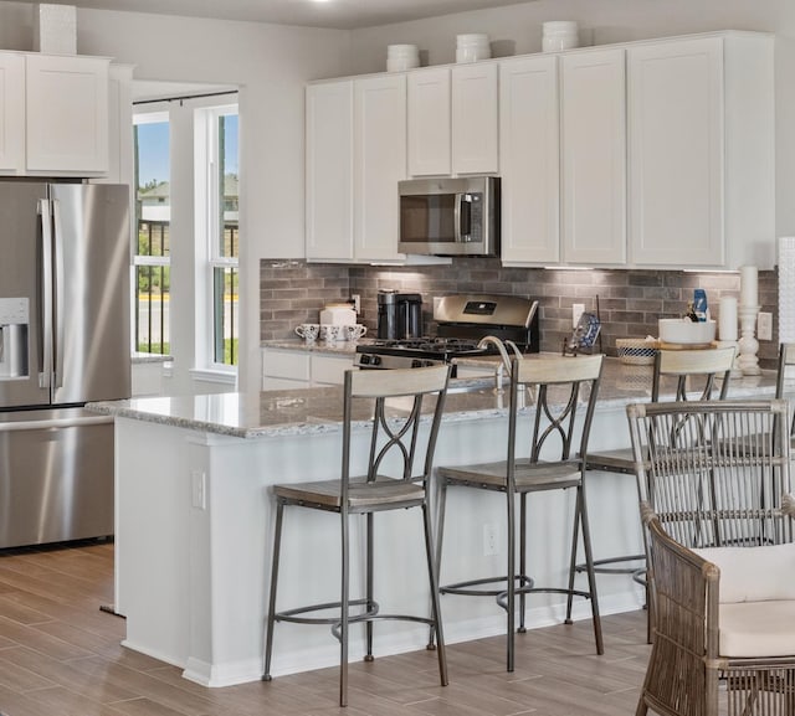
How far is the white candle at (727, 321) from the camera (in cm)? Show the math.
Opposite edges: (728, 294), (727, 342)
Real size ≈ 21.2 cm
Size in pixels = √((728 − 727)² + (342 − 294)²) = 48 px
Focal length ≈ 1390 px
Distance = focal length × real size ÷ size in pixels = 1390 × 21.2 ÷ 48 = 613.9 cm
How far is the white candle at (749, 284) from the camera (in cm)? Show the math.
Opposite edges: (749, 266), (749, 307)
Real size ≈ 17.7 cm
Size in pixels = 307 − 266 = 41 px
Distance = focal length × real size ÷ size in pixels = 1390 × 17.7 ÷ 41 = 600.1 cm
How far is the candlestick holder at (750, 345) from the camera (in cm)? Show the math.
Opposite edges: (747, 306), (749, 376)
Real size ≈ 30.5 cm
Size in pixels = √((749 − 747)² + (376 − 306)²) = 70 px
Distance = focal length × real size ÷ size in pixels = 1390 × 30.5 ÷ 70 = 605.6 cm
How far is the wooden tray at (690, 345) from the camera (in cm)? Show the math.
Opposite edges: (656, 345), (715, 346)
Real size ≈ 26.3 cm
Size in pixels = √((715 − 656)² + (346 − 345)²) = 59 px
Distance = focal length × real size ÷ size in pixels = 1390 × 26.3 ÷ 59 = 619.6 cm
